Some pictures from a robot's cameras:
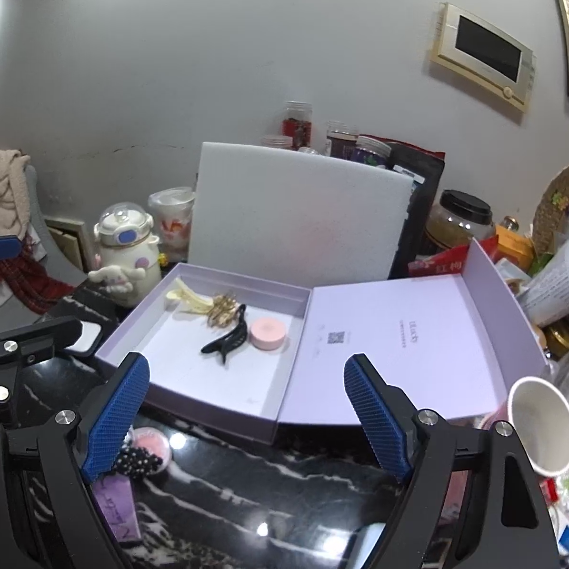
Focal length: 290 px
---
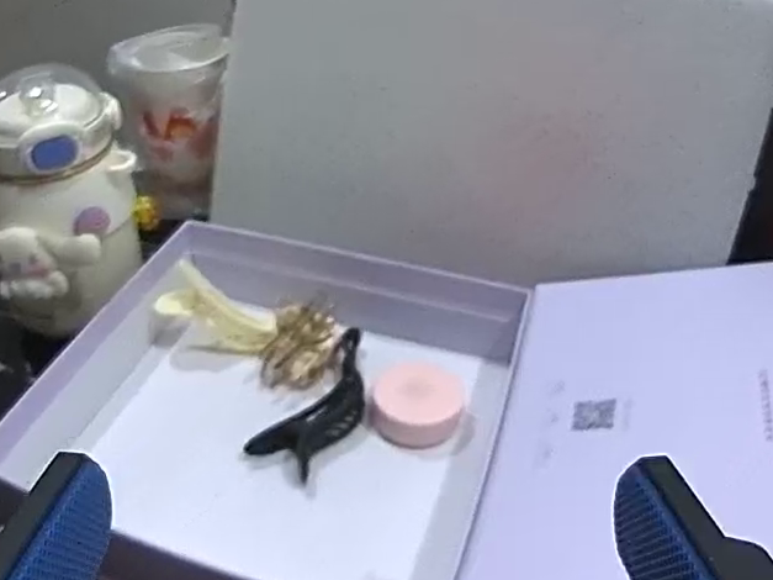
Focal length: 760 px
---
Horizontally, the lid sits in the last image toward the left.
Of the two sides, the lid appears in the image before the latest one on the left.
